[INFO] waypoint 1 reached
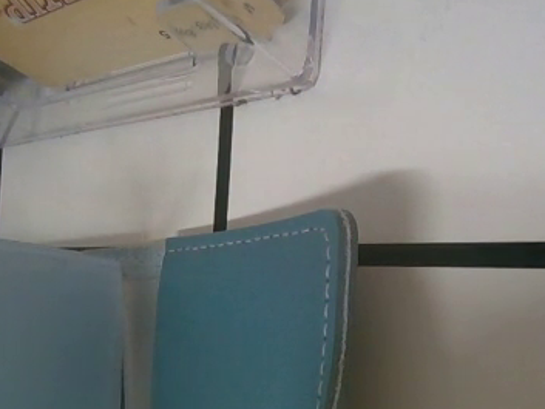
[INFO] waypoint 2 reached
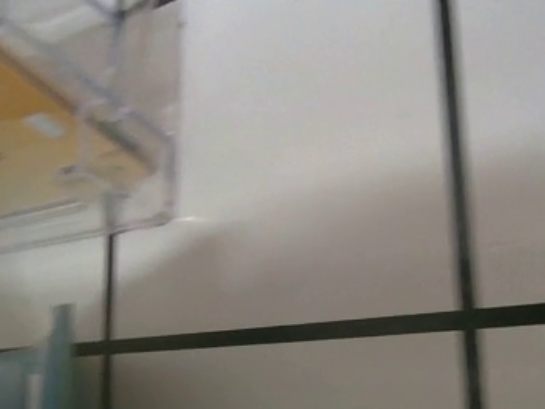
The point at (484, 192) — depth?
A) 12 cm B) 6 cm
A
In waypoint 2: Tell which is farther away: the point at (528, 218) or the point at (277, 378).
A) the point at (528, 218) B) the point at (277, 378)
B
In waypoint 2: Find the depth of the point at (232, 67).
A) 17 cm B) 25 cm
A
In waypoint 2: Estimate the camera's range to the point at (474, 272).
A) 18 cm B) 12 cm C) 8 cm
B
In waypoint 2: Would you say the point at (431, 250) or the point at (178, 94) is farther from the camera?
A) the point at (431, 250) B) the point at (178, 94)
B
